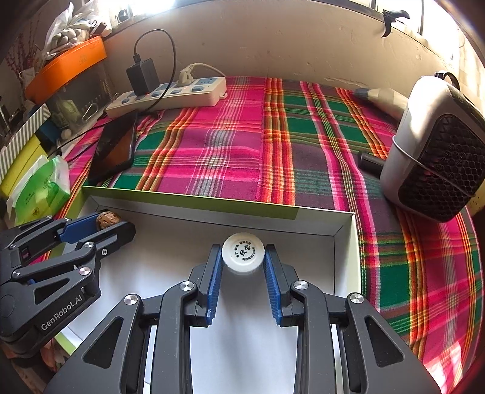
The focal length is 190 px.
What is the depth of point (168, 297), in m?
0.068
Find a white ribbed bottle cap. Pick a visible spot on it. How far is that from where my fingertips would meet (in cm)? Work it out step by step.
Where the fingertips would meet: pixel (242, 254), depth ≈ 12.9 cm
White ribbed bottle cap: pixel (243, 253), depth ≈ 11.1 cm
Ahead = object depth - fingertip depth = 11.1 - 12.9 = -1.8 cm
Right of the fingertips ≈ 0.0 cm
Down from the fingertips ≈ -0.6 cm
Straight-line distance = √(ahead² + right² + down²) = √((-1.8)² + 0.0² + (-0.6)²) = 1.9 cm
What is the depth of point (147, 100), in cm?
25.6
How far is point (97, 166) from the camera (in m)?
0.191
